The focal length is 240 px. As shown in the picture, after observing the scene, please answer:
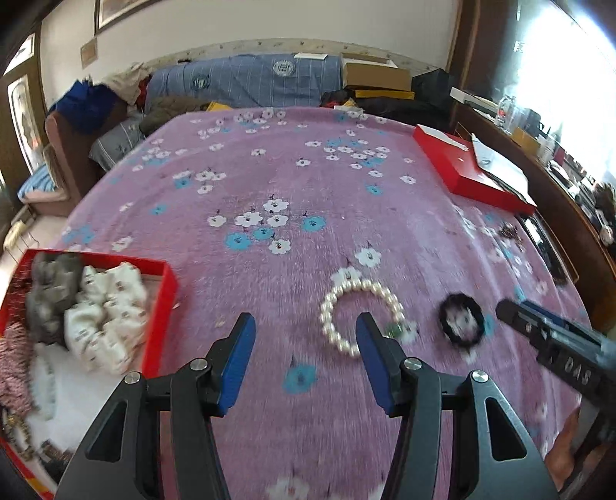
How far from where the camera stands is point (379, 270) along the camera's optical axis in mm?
212

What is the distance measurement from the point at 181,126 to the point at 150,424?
1.781 ft

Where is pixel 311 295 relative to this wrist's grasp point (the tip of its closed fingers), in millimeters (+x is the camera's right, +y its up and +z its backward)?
(4, 3, -60)

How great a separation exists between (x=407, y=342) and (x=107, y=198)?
0.41m

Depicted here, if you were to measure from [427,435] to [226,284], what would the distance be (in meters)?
0.18

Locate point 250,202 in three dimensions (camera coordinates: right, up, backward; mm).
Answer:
(-63, 61, -257)

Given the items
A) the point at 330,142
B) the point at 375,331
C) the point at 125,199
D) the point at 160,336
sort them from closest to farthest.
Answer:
1. the point at 375,331
2. the point at 160,336
3. the point at 125,199
4. the point at 330,142

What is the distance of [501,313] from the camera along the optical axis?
0.427ft

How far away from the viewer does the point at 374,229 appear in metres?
0.25

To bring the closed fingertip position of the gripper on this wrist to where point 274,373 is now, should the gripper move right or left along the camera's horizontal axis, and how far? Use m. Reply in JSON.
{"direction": "left", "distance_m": 0.022}

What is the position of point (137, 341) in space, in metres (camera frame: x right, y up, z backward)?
(-0.121, -0.061, -0.130)

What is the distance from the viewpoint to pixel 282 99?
46.56 inches

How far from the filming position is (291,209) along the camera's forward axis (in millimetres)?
256

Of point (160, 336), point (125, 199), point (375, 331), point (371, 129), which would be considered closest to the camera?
point (375, 331)

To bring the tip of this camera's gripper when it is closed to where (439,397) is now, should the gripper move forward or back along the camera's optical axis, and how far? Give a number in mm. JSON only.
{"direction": "back", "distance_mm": 76}

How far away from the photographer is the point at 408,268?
215 millimetres

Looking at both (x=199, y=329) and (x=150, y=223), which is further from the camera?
(x=150, y=223)

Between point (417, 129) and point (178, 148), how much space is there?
0.50 m

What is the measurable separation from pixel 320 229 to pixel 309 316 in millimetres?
96

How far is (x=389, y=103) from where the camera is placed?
0.91 meters

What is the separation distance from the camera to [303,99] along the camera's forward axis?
46.35 inches

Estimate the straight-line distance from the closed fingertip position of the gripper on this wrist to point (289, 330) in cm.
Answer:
4.6

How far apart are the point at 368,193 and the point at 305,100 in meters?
1.23

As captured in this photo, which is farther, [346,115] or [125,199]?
[346,115]

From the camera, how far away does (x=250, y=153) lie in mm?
333

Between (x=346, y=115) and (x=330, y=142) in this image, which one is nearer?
(x=330, y=142)

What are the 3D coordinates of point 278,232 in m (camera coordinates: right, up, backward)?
(-0.028, 0.024, -0.232)
